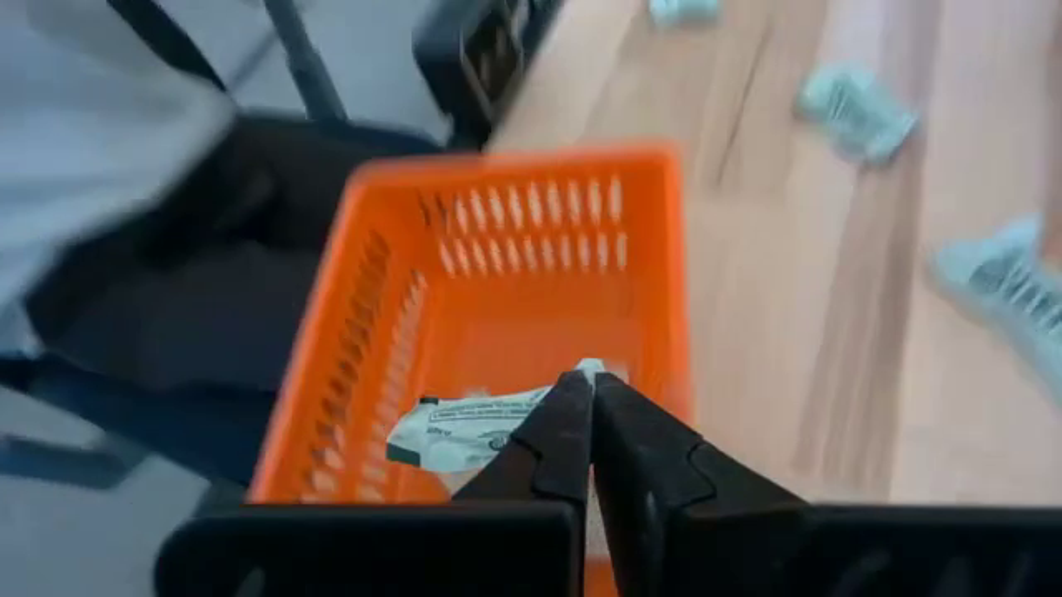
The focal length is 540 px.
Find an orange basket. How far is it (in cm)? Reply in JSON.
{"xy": [503, 272], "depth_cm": 21.8}
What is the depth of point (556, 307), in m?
0.208
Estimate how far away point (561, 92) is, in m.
0.266
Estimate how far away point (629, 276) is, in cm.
20.6
